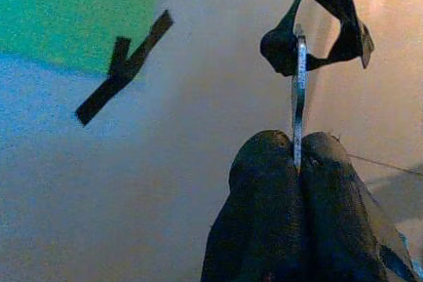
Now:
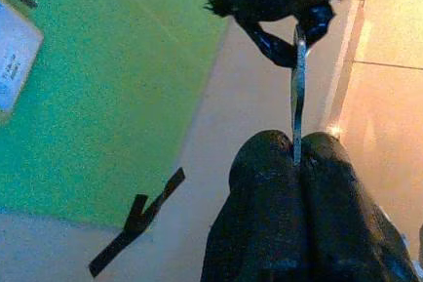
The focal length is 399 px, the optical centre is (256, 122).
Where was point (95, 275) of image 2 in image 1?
[85, 122]
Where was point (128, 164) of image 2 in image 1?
[102, 1]
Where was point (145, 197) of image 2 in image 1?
[128, 40]
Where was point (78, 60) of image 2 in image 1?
out of view
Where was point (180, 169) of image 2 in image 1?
[166, 12]
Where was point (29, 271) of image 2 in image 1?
[8, 113]
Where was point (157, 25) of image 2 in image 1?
out of view
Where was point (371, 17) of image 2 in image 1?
out of view
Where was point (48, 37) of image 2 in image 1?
out of view
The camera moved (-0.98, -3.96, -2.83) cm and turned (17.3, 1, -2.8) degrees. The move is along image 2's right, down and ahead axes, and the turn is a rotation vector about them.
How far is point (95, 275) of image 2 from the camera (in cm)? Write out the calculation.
In image 1: (85, 122)
Lens distortion: small
Without the rotation = (85, 122) rotated by (-17.3, -1, 2.8) degrees = (66, 237)
Shift in y = 237 - 275 = -38 px
Pixels from centre = 237 - 122 = 115 px
Depth = (focal length × move down - pixels from centre × move ahead) / shift = (399 × (-3.96) - 115 × (-2.83)) / (-38) = (-1580.04 - (-325.45)) / (-38) = -1254.59 / (-38) = 33.0 cm
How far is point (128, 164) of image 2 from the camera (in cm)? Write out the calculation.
In image 1: (102, 1)
Lens distortion: small
Without the rotation = (102, 1) rotated by (-17.3, -1, 2.8) degrees = (104, 117)
Shift in y = 117 - 164 = -47 px
Pixels from centre = 117 - 122 = -5 px
Depth = (focal length × move down - pixels from centre × move ahead) / shift = (399 × (-3.96) - (-5) × (-2.83)) / (-47) = (-1580.04 - 14.15) / (-47) = -1594.19 / (-47) = 33.9 cm
